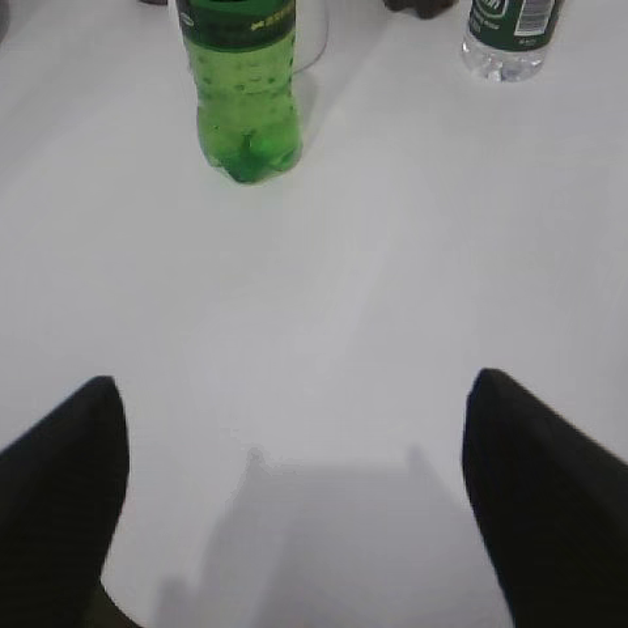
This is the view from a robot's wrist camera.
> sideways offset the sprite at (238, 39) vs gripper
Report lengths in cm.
Around 2.4 centimetres left.
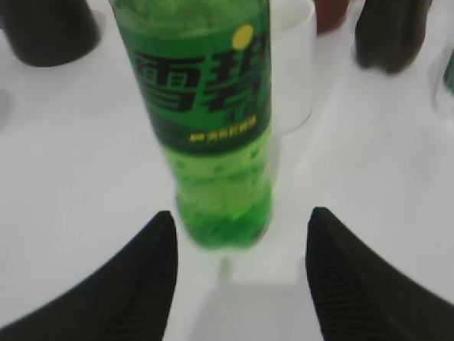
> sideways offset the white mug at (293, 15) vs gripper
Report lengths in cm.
Around 4.2 centimetres right.
